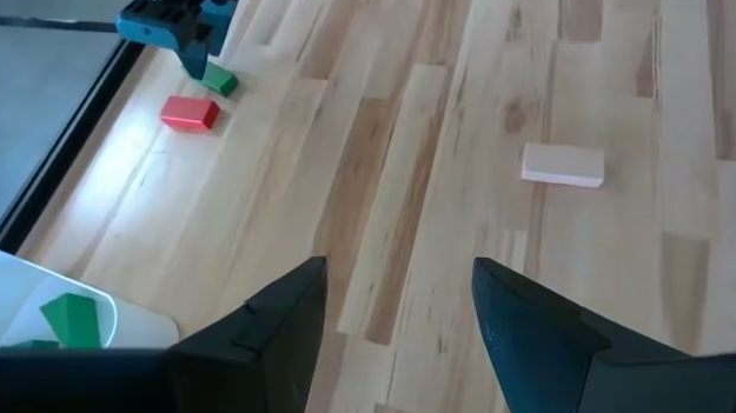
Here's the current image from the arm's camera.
Out of pixel (x=671, y=211) and pixel (x=511, y=115), the one further from the camera is pixel (x=511, y=115).
The z-distance from the camera to pixel (x=537, y=178) is 316 mm.
Along the camera's viewing axis, pixel (x=127, y=172) is 420 mm out.
Of pixel (x=61, y=35) and pixel (x=258, y=337), the one farther from the camera is pixel (x=61, y=35).
The distance between the lens and pixel (x=504, y=227) is 312 mm.
